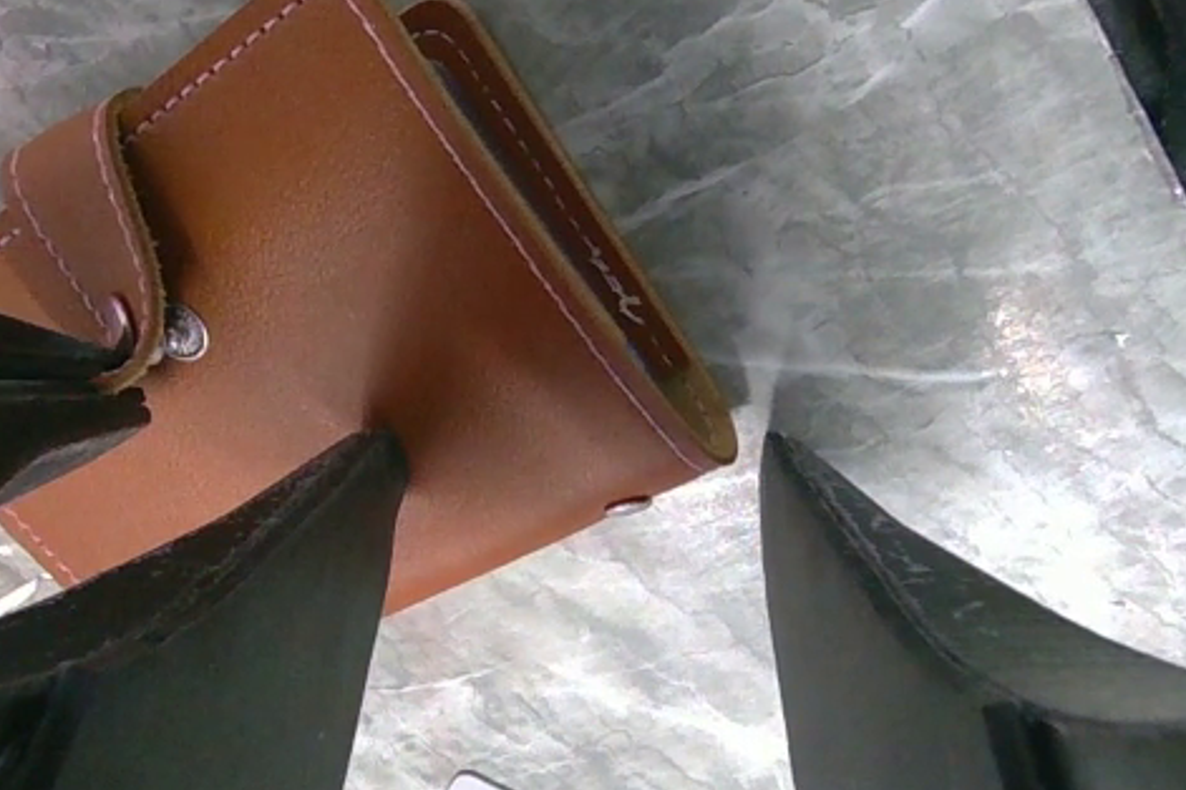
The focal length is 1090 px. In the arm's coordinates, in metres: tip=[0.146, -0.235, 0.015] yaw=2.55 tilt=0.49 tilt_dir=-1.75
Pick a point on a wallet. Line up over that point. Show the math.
Wallet: pixel (305, 222)
Going straight down, the gripper lands at: (574, 456)
Offset right in the image ≈ -0.031 m
Offset up in the image ≈ 0.034 m
Image right, in the arm's axes = (cos(yaw), sin(yaw)) = (cos(2.55), sin(2.55)) = (-0.830, 0.558)
Image up, in the arm's axes = (-sin(yaw), cos(yaw)) = (-0.558, -0.830)
Move = offset right × image right + offset up × image up = -0.031 × (-0.830, 0.558) + 0.034 × (-0.558, -0.830) = (0.007, -0.046) m
Goal = tip + move = (0.146, -0.235) + (0.007, -0.046) = (0.153, -0.281) m
Distance to move = √(0.007² + (-0.046)²) = 0.047 m
Lined up before the move (within 0.02 m)? 0.047 ≥ 0.02, so no
